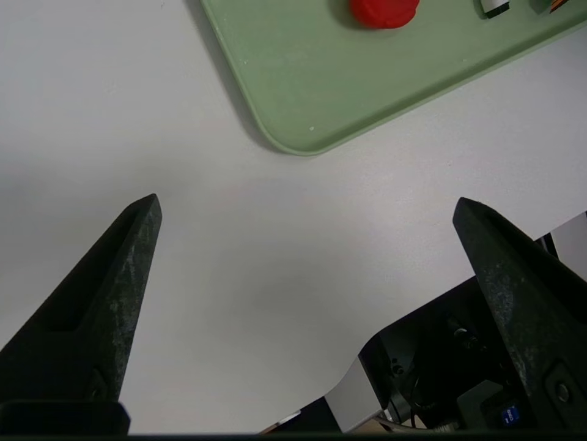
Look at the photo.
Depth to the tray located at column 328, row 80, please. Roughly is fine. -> About 26cm.
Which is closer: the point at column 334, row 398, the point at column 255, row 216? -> The point at column 255, row 216 is closer to the camera.
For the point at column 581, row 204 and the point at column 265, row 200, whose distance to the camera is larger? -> The point at column 581, row 204 is farther.
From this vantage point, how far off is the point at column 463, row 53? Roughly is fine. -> Approximately 28cm.
